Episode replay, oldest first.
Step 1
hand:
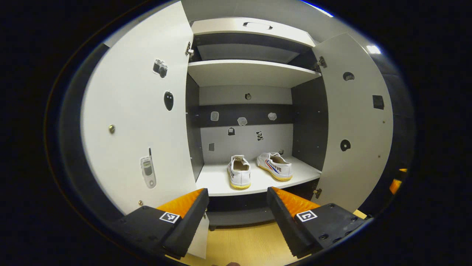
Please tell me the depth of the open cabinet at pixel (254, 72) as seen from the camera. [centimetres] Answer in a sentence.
The range from the camera to the open cabinet at pixel (254, 72) is 38.9 cm.

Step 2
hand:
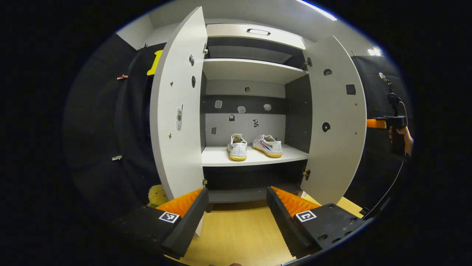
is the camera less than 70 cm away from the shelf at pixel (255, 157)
Yes.

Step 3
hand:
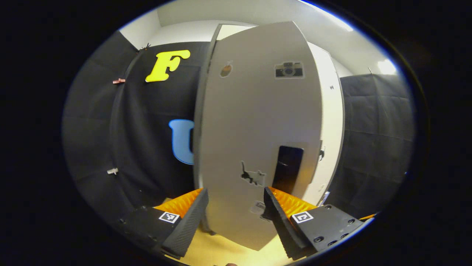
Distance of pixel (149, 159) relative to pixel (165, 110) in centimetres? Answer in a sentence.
Pixel (149, 159) lies at a distance from pixel (165, 110) of about 39.3 cm.

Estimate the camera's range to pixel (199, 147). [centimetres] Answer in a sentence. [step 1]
Measured from the camera, pixel (199, 147) is 51.7 cm away.

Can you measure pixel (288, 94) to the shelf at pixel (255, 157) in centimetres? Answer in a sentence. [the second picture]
The Euclidean distance from pixel (288, 94) to the shelf at pixel (255, 157) measures 48.0 cm.

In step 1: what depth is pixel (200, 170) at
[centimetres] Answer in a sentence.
From the lens, pixel (200, 170) is about 47.1 cm away.

